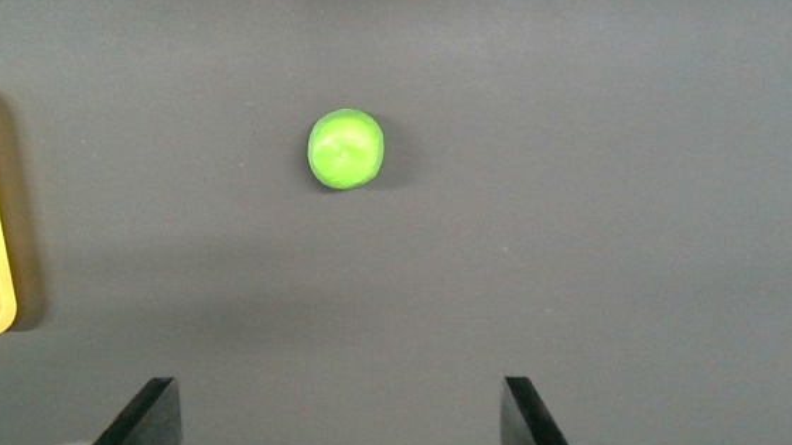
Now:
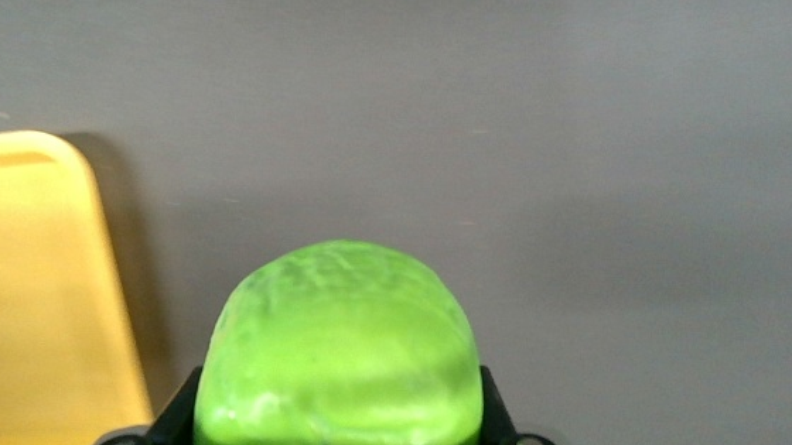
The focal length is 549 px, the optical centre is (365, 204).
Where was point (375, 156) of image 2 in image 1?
[181, 120]
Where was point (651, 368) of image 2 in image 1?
[368, 276]
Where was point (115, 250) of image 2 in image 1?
[2, 176]
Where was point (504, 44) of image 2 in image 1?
[264, 52]
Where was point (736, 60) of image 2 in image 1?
[410, 71]
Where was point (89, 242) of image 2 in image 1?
out of view
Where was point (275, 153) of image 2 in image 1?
[115, 114]
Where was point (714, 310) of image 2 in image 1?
[407, 236]
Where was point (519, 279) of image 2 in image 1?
[277, 209]
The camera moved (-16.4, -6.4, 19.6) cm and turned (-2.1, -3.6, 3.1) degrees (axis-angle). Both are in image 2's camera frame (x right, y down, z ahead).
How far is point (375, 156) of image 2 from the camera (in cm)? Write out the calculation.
In image 1: (181, 120)
Lens distortion: small
Without the rotation = (181, 120) rotated by (2.1, 3.6, -3.1) degrees = (213, 110)
Disparity in x = 213 - 375 = -162 px
Pixels from centre = 213 - 365 = -152 px
Depth = (focal length * move right - pixels from centre * move ahead) / disparity = (549 * (-16.4) - (-152) * 19.6) / (-162) = (-9003.6 - (-2979.2)) / (-162) = -6024.4 / (-162) = 37.2 cm
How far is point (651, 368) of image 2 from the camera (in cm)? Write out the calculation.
In image 1: (368, 276)
Lens distortion: small
Without the rotation = (368, 276) rotated by (2.1, 3.6, -3.1) degrees = (406, 255)
Disparity in x = 406 - 651 = -245 px
Pixels from centre = 406 - 365 = 41 px
Depth = (focal length * move right - pixels from centre * move ahead) / disparity = (549 * (-16.4) - 41 * 19.6) / (-245) = (-9003.6 - 803.6) / (-245) = -9807.2 / (-245) = 40.0 cm
